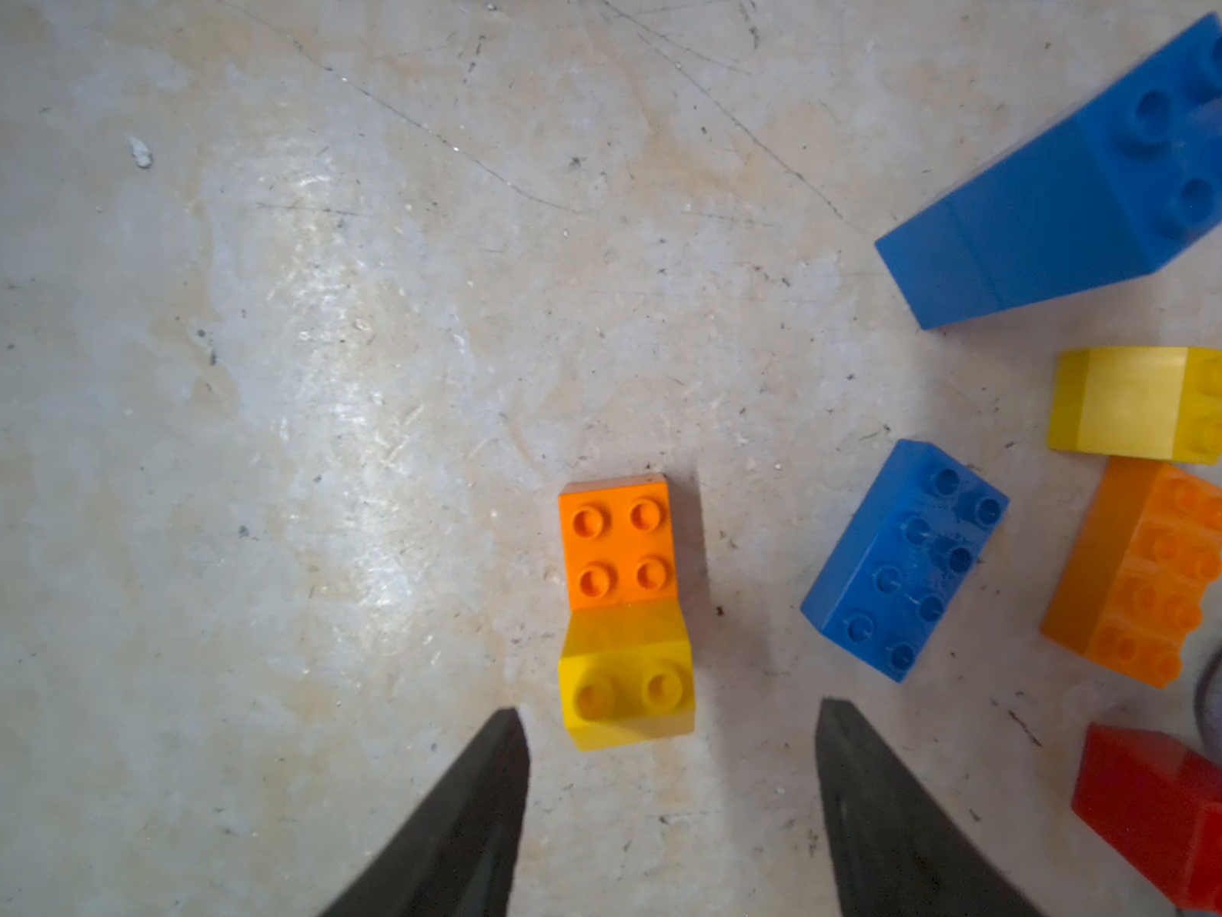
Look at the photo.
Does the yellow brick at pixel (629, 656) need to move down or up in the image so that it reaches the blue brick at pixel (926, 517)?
Up.
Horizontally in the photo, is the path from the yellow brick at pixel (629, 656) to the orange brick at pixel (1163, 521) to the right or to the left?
Right.
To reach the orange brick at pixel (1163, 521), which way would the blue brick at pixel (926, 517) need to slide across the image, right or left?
Right.
